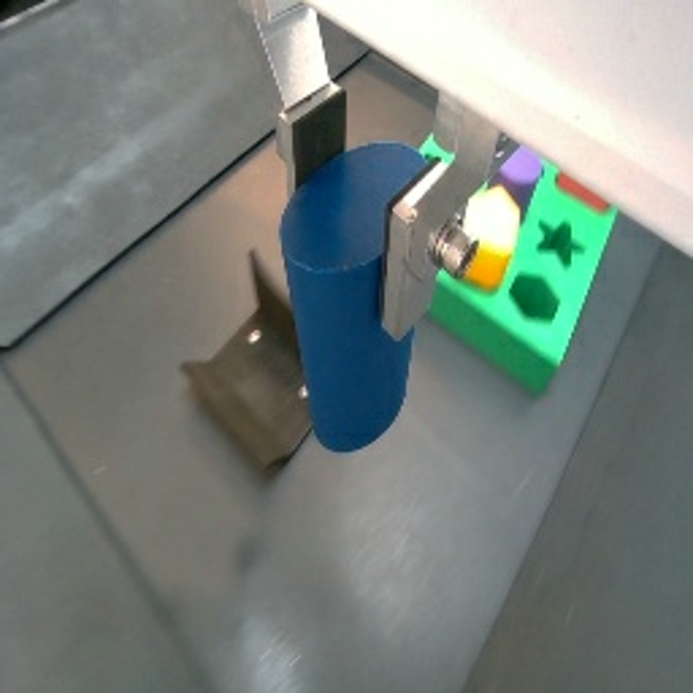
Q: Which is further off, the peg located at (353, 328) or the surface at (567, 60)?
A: peg located at (353, 328)
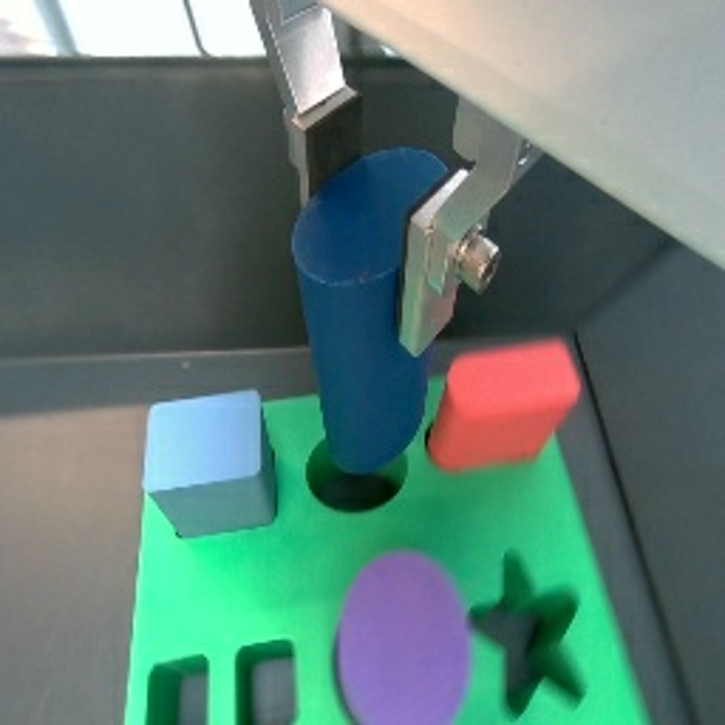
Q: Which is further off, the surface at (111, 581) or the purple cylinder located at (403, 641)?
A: surface at (111, 581)
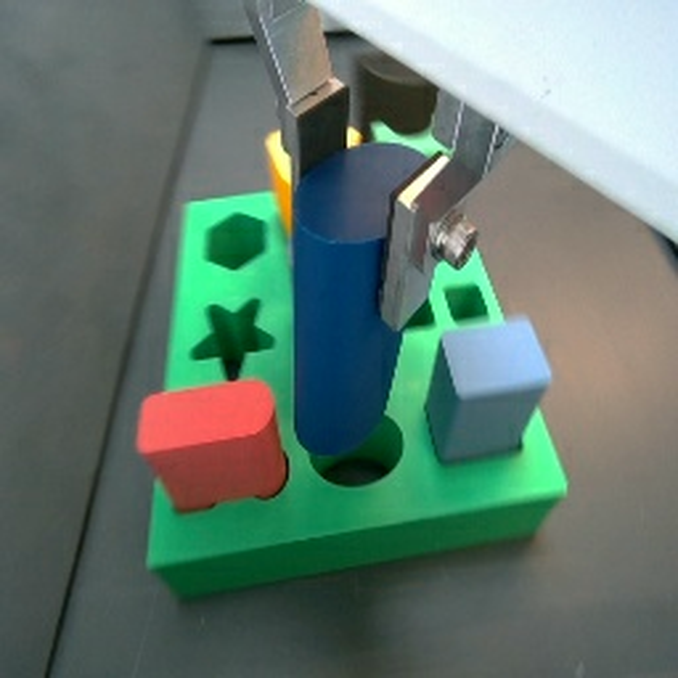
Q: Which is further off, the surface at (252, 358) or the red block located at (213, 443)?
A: surface at (252, 358)
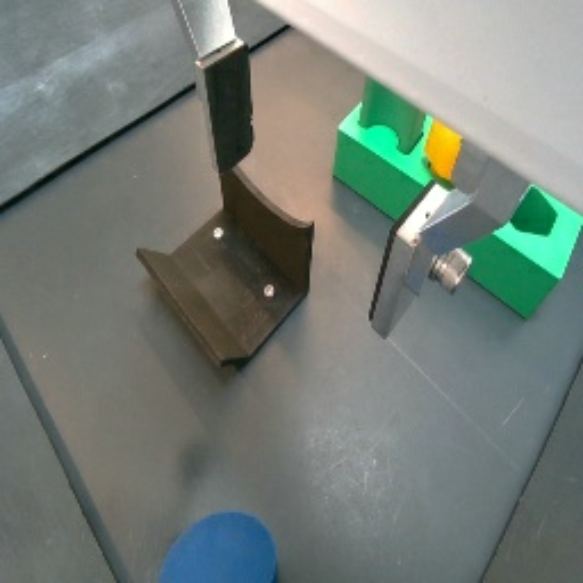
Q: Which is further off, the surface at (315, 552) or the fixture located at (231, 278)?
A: fixture located at (231, 278)
